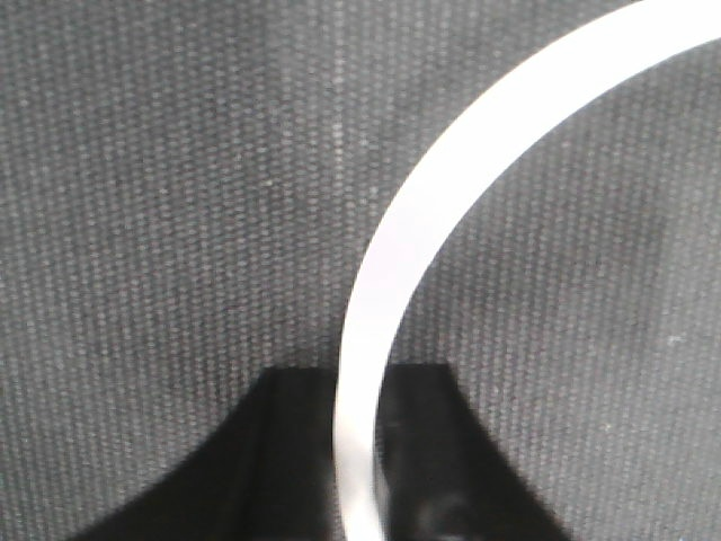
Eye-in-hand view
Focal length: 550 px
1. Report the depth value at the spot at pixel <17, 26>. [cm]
9.7 centimeters.
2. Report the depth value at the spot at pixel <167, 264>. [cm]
10.8 centimeters.
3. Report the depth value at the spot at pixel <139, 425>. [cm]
11.8 centimeters.
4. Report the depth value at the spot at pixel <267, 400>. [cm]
9.3 centimeters.
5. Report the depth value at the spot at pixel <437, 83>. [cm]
9.6 centimeters.
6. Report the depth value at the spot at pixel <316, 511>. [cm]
7.3 centimeters.
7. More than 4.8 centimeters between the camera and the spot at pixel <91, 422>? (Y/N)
Y.
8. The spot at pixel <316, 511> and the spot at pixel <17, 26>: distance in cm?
9.4 centimeters.
